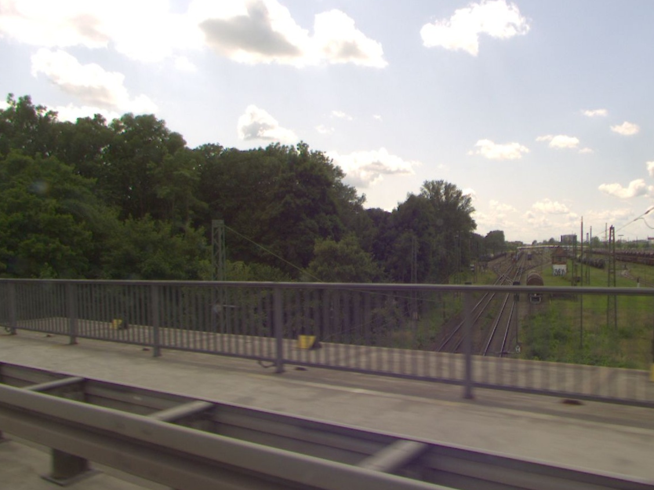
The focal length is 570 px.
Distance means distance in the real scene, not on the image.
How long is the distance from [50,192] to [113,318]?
146 ft

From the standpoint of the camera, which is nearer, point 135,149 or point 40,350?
point 40,350

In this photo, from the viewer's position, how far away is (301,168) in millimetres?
66175

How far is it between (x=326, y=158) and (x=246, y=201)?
15890 mm

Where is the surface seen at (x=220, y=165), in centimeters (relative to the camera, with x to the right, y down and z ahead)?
(-1254, -906, 7034)

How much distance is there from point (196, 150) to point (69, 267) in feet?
114

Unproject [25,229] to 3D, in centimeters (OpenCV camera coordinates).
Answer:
(-1930, -94, 3944)

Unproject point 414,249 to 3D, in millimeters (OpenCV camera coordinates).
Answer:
(11449, 562, 73560)

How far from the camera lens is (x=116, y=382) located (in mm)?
6569

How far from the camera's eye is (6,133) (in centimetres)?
5994

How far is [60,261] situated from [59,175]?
10406 millimetres

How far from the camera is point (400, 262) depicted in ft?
236

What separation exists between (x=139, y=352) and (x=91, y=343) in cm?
157

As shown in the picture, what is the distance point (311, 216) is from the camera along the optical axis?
232ft

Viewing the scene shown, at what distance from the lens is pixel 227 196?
70.7 metres

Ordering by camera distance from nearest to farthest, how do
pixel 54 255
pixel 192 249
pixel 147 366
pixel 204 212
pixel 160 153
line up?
pixel 147 366 → pixel 54 255 → pixel 192 249 → pixel 160 153 → pixel 204 212

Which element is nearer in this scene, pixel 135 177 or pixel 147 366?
pixel 147 366

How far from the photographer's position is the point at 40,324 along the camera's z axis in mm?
10477

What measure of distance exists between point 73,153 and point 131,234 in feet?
61.8

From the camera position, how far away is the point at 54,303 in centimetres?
995

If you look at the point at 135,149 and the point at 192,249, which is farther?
the point at 135,149

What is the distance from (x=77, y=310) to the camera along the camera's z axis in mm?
9569

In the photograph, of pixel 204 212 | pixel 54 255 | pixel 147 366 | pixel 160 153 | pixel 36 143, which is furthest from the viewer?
pixel 204 212
